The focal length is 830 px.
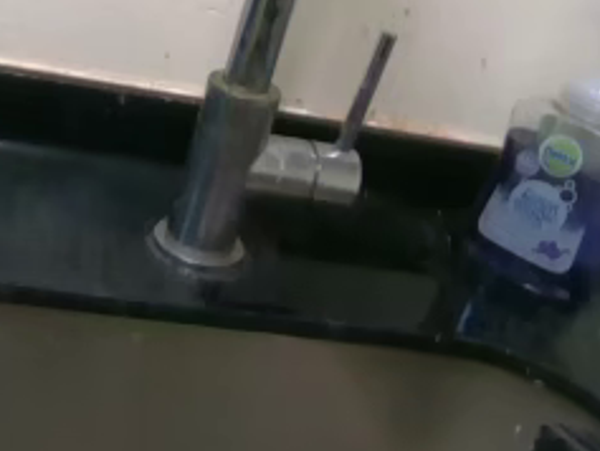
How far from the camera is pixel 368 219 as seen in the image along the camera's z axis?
51.1 cm

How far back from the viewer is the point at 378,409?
387mm

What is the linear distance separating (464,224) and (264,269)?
0.548 ft

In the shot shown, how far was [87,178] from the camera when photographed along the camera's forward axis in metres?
0.451

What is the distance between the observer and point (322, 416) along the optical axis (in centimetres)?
37.5

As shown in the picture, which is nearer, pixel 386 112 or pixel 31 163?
pixel 31 163

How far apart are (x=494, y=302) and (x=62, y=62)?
0.271 meters

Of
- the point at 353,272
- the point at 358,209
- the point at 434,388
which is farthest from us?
the point at 358,209

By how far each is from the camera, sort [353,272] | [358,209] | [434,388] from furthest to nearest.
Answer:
[358,209] > [353,272] > [434,388]

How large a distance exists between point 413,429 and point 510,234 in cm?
15.0

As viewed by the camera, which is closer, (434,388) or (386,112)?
(434,388)

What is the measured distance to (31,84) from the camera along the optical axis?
0.446 meters

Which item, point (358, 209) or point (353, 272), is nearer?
point (353, 272)

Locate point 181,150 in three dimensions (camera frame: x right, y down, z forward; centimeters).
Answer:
(-7.1, -4.4, 48.8)

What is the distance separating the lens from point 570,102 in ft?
1.556

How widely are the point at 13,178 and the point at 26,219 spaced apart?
3.9 cm

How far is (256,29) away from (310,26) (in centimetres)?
12.0

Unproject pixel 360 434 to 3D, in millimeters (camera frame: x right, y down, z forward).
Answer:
(23, 89, 379)

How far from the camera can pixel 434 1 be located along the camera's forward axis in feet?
1.646

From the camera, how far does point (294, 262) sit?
44.6cm

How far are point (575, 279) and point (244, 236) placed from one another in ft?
0.612

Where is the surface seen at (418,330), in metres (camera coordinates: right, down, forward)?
(0.054, 0.050, 0.425)

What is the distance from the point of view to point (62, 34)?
1.480ft
